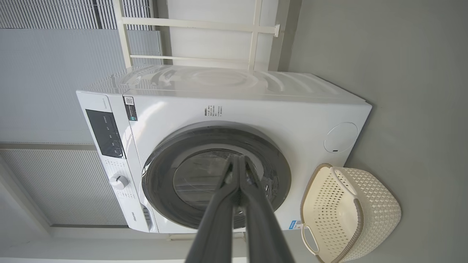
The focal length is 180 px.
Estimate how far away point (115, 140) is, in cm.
47.5
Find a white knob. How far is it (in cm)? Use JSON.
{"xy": [119, 182], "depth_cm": 53.1}
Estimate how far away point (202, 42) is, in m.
1.093
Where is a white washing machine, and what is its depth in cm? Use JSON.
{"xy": [176, 117], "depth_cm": 45.1}
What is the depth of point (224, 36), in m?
1.086
